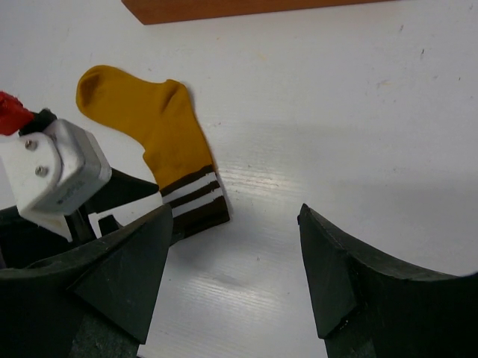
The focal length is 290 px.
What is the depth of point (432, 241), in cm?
25.8
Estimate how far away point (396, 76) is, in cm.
29.6
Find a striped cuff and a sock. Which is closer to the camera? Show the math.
Striped cuff: pixel (195, 197), depth ≈ 34.4 cm
Sock: pixel (153, 112), depth ≈ 38.6 cm
Compare the depths: 34.4 < 38.6
Answer: striped cuff
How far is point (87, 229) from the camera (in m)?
0.206
